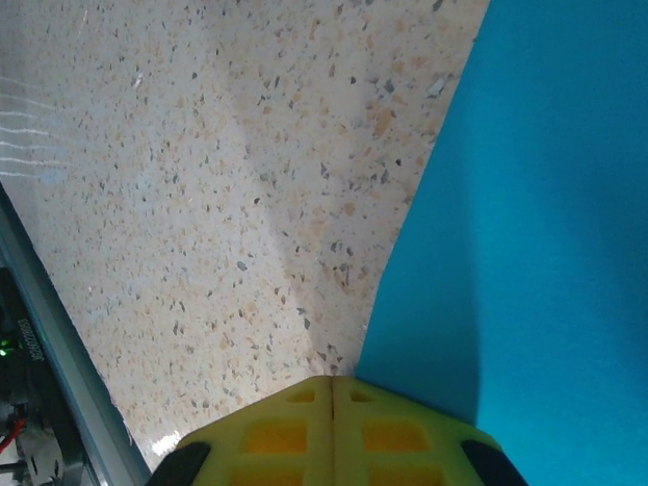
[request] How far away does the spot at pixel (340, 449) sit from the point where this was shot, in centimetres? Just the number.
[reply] 6.2
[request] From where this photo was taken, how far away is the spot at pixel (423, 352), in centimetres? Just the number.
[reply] 7.8
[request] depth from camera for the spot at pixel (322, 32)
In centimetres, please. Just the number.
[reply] 9.6
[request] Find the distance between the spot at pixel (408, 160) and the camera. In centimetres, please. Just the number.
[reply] 8.2
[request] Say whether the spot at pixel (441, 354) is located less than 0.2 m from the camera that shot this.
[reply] Yes
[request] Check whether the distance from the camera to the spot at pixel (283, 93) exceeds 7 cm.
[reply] Yes
